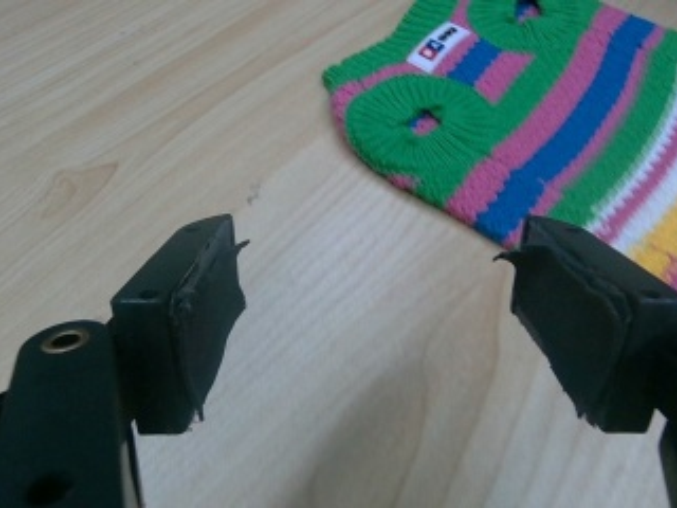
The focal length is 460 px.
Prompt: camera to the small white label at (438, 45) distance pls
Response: 23.2 centimeters

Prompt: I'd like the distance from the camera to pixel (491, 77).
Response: 22.1 centimeters

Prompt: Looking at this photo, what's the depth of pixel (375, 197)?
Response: 19.4 centimeters

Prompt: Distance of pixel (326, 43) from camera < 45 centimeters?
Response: yes

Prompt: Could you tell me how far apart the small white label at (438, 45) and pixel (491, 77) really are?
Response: 3.3 centimeters

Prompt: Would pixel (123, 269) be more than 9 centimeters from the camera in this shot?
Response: yes

